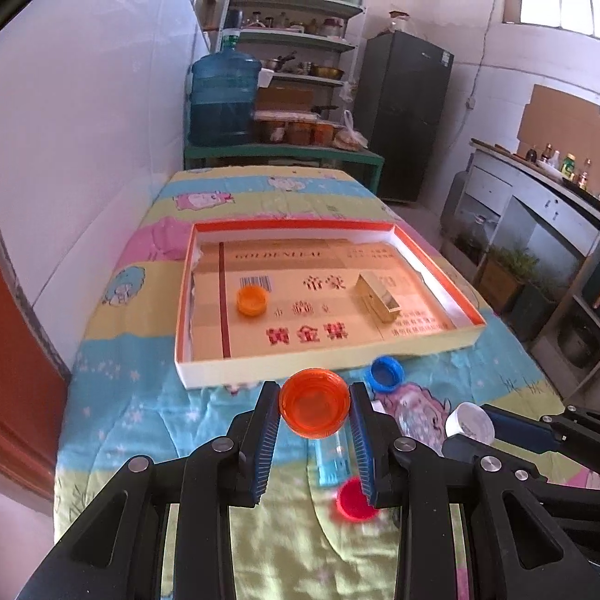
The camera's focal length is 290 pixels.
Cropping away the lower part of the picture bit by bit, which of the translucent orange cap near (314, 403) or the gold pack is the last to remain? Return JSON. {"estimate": "the gold pack"}
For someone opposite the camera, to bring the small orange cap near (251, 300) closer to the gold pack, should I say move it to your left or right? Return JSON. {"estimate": "left"}
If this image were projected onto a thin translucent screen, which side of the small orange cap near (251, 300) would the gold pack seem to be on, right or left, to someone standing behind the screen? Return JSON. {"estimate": "left"}
